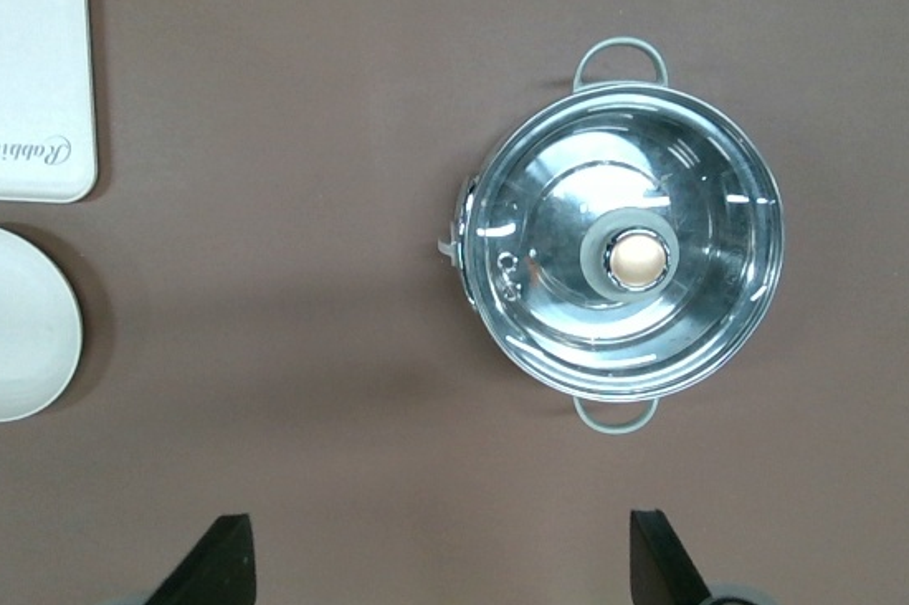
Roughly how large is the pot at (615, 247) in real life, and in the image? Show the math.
Actual size ≈ 24.4 cm
Edges: (512, 360), (734, 124)
Size in pixels = sqrt((734 - 512)^2 + (360 - 124)^2) = 324 px
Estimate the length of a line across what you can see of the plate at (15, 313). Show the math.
Actual size ≈ 18.3 cm
Edges: (17, 237), (17, 419)
Size in pixels = 419 - 237 = 182 px
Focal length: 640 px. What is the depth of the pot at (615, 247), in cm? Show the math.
Depth = focal length * actual size / size in pixels = 640 * 24.4 / 324 = 48.2 cm
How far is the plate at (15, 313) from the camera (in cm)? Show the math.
Depth = focal length * actual size / size in pixels = 640 * 18.3 / 182 = 64.4 cm
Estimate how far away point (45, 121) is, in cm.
59.9
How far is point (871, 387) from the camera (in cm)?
63.7
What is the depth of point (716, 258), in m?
0.549
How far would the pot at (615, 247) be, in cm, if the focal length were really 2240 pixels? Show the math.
Depth = focal length * actual size / size in pixels = 2240 * 24.4 / 324 = 168.7 cm
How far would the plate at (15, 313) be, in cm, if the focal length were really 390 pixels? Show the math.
Depth = focal length * actual size / size in pixels = 390 * 18.3 / 182 = 39.2 cm
